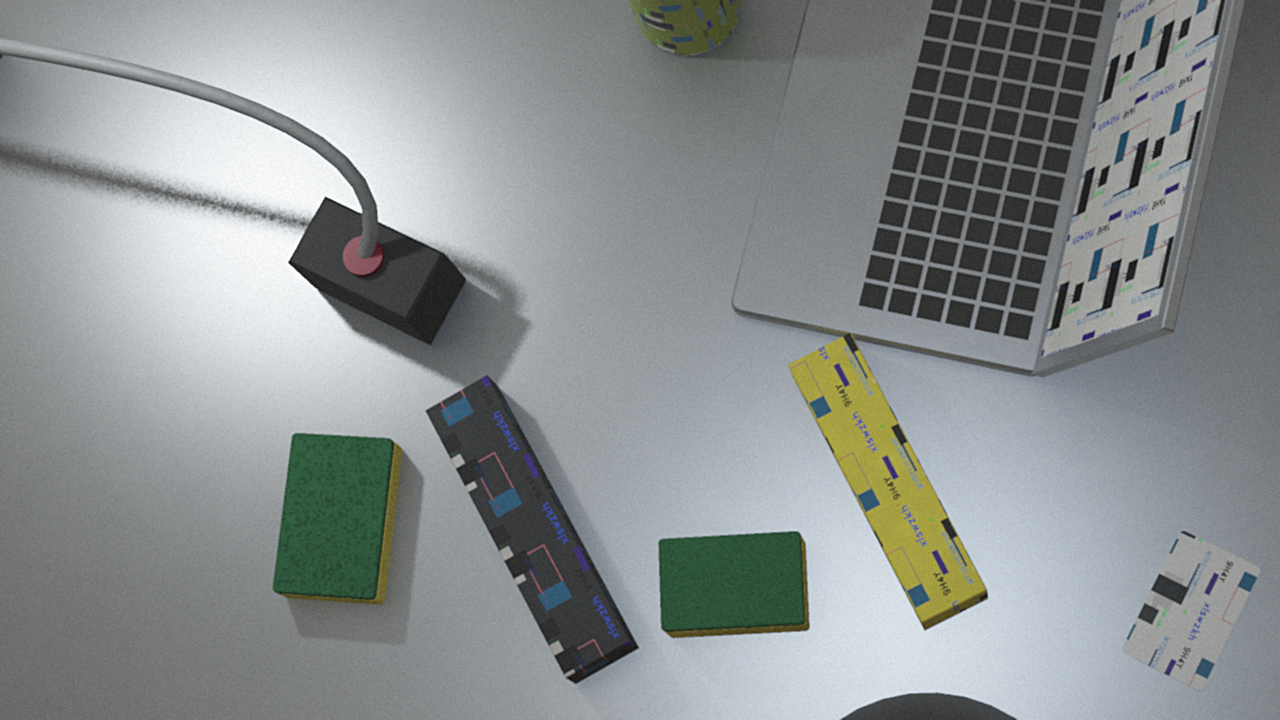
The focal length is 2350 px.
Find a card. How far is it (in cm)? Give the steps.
Pixel: (1191, 610)
Endpoints: (1160, 671), (1221, 549)
Size in the image = sqrt((1221 - 1160)^2 + (671 - 549)^2) = 136 px
True size: about 8.6 cm
Depth = focal length * true size / size in the image = 2350 * 8.6 / 136 = 148.6 cm
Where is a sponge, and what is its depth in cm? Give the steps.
Pixel: (733, 584)
Endpoints: (660, 588), (807, 580)
Size in the image = sqrt((807 - 660)^2 + (588 - 580)^2) = 147 px
True size: about 9.3 cm
Depth = focal length * true size / size in the image = 2350 * 9.3 / 147 = 148.7 cm
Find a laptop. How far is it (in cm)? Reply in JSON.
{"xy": [989, 175], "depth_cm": 153.3}
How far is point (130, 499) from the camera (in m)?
1.588
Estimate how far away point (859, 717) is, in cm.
146.0
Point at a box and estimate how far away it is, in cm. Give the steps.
Pixel: (888, 482)
Endpoints: (819, 348), (957, 614)
Size in the image = sqrt((957 - 819)^2 + (614 - 348)^2) = 300 px
True size: about 18.9 cm
Depth = focal length * true size / size in the image = 2350 * 18.9 / 300 = 148.1 cm
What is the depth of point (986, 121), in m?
1.542
